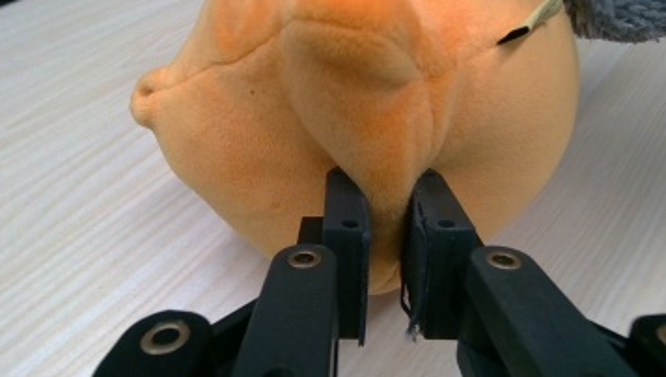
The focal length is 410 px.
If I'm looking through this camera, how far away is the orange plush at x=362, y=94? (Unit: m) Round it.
about 0.09 meters

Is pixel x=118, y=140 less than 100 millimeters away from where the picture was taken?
no

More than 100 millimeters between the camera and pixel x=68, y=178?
yes

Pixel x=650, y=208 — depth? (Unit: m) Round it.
about 0.17 meters

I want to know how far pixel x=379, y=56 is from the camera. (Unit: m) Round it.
about 0.08 meters

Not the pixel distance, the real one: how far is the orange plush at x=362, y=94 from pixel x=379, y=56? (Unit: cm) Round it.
about 1 centimeter

